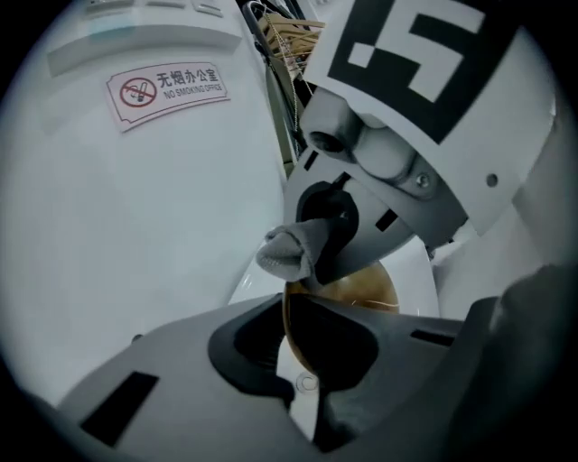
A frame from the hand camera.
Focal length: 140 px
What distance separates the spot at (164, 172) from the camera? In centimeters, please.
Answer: 17 cm
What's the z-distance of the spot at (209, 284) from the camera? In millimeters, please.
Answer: 252 mm
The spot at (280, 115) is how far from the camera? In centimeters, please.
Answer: 34 cm
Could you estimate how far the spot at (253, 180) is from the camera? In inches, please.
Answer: 14 in
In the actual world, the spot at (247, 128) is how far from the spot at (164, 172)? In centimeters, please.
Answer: 25 cm
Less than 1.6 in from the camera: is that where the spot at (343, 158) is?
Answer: no
